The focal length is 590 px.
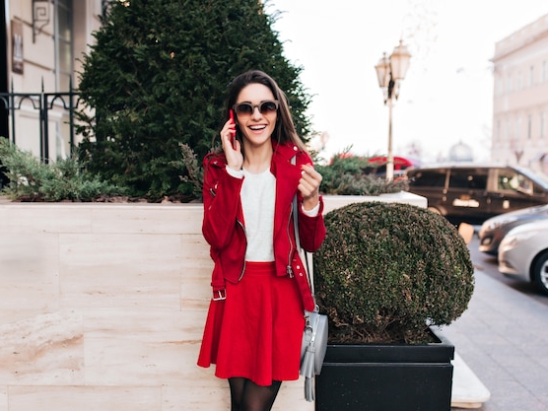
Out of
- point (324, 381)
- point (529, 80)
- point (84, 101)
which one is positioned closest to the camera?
point (324, 381)

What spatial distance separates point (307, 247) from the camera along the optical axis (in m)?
2.77

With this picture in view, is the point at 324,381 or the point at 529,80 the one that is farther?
the point at 529,80

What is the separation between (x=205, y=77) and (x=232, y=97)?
117cm

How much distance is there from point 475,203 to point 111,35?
520 inches

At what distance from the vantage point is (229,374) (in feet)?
8.76

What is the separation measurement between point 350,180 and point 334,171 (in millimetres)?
142

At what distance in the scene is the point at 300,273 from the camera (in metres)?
2.65

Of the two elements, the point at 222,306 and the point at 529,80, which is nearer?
the point at 222,306

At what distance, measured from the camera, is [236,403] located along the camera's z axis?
2.81 meters

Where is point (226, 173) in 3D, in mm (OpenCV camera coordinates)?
(-208, -138, 2579)

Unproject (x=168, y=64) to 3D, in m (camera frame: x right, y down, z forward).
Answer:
(-0.71, -0.94, 3.94)

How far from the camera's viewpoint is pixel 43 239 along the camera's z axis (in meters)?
3.53

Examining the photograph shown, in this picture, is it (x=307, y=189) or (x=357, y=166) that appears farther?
(x=357, y=166)

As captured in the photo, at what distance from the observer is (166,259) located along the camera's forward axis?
352 centimetres

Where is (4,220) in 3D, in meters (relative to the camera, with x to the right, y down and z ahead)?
(-1.62, 0.09, 3.54)

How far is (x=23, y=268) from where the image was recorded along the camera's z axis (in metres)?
3.53

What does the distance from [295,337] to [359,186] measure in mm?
1816

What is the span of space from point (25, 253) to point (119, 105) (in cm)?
120

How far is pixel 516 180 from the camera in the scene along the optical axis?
48.8 ft

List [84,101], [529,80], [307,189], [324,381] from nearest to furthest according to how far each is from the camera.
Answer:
[307,189], [324,381], [84,101], [529,80]

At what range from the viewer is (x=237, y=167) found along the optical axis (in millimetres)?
2615

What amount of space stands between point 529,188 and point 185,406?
13.1 m
